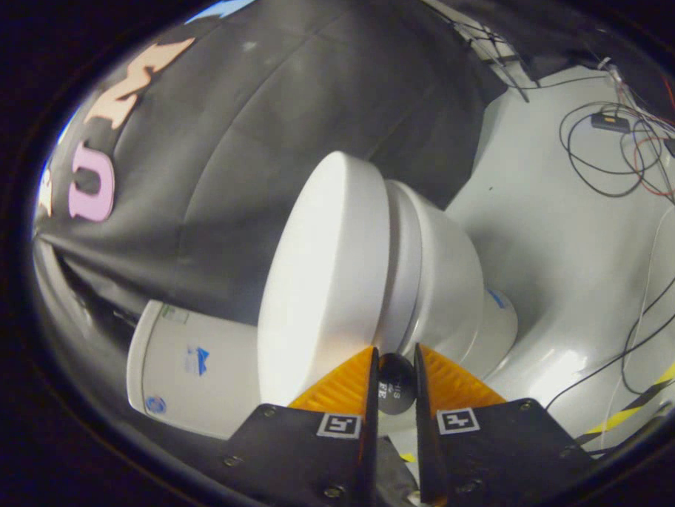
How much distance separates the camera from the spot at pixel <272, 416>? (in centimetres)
Approximately 6.8 centimetres.
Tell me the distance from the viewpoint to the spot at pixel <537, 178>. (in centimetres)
I'd say 37.9 centimetres.
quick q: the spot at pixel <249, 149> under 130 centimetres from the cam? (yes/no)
Yes
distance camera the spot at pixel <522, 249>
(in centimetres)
37.7 centimetres or so.
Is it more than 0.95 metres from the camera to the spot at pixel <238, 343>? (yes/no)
No
